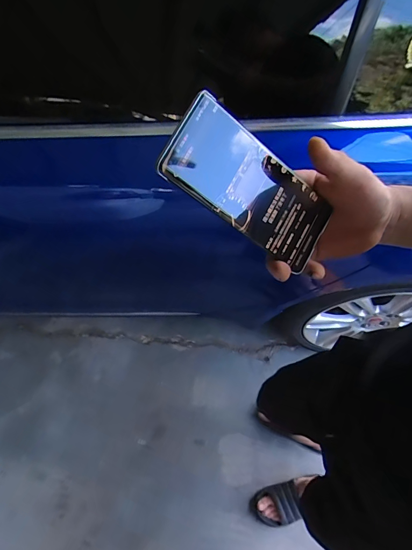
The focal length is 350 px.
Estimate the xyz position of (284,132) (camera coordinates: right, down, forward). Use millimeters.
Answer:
(163, -294, 732)

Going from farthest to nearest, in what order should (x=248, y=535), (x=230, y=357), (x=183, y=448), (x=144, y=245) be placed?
(x=230, y=357), (x=183, y=448), (x=248, y=535), (x=144, y=245)

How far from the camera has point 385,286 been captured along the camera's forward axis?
0.99 metres

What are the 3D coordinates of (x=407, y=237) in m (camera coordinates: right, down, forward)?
(0.211, -0.039, 0.371)

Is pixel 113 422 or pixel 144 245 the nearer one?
pixel 144 245

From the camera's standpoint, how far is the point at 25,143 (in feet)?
2.34

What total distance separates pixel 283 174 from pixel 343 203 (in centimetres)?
6.3

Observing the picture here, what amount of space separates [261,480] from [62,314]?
94.7cm

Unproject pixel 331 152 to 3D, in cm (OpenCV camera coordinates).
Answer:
(9.9, -9.7, 28.2)

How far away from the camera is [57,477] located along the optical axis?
1.25 m

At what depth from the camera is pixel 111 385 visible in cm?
139.9

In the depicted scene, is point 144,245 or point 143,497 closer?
point 144,245

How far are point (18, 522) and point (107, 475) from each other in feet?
0.99

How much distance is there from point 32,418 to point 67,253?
68.2cm

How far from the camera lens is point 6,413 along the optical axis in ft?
4.41

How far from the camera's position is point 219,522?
1.20 metres

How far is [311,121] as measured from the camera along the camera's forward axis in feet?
2.28

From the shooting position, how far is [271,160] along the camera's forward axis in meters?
0.31

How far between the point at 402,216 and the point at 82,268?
3.329 feet

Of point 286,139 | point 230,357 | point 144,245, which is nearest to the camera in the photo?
point 286,139

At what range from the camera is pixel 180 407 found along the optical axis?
1.39 metres

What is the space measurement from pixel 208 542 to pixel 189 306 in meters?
0.78

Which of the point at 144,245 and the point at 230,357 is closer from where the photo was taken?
the point at 144,245
